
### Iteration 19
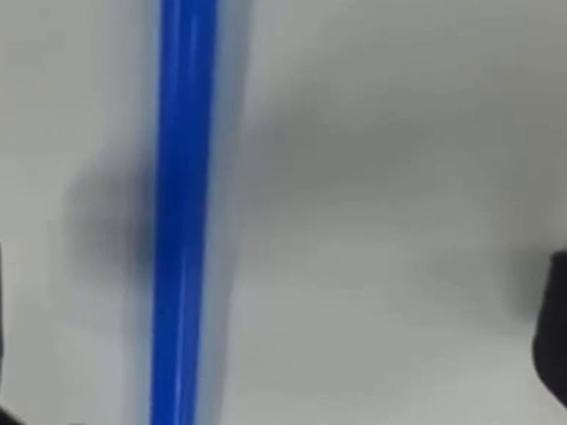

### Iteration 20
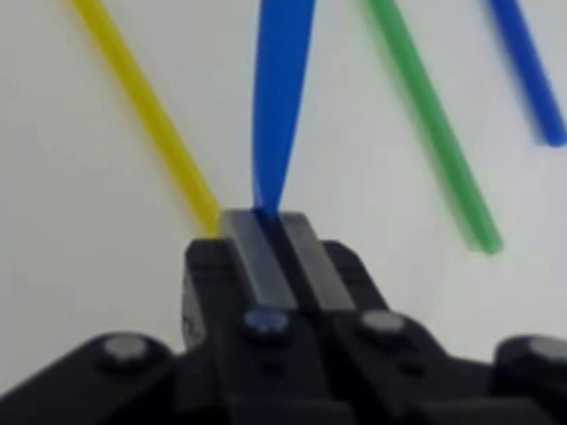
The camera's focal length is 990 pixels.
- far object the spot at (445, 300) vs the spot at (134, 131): The spot at (445, 300).
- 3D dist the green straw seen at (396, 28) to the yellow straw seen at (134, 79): 10.0 cm.
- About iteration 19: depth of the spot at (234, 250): 16.8 cm.
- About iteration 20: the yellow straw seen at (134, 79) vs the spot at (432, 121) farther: The spot at (432, 121).
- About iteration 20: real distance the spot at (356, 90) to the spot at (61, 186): 11.2 cm.
